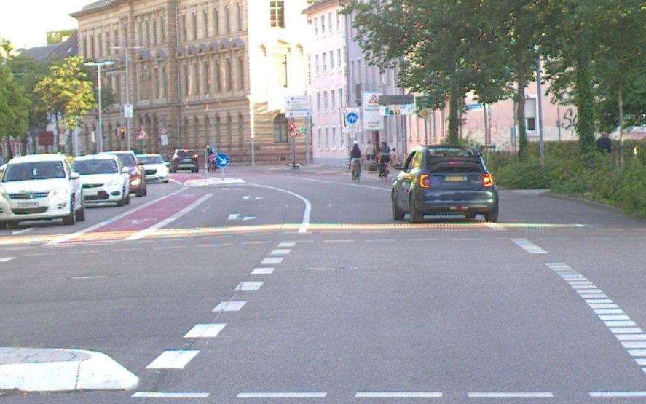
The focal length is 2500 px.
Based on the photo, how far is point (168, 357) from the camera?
59.4ft

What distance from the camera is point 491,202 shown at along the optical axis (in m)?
47.3

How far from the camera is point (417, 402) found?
14892 millimetres

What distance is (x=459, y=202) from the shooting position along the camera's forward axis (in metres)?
47.3

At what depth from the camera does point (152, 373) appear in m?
16.1

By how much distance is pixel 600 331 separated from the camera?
794 inches
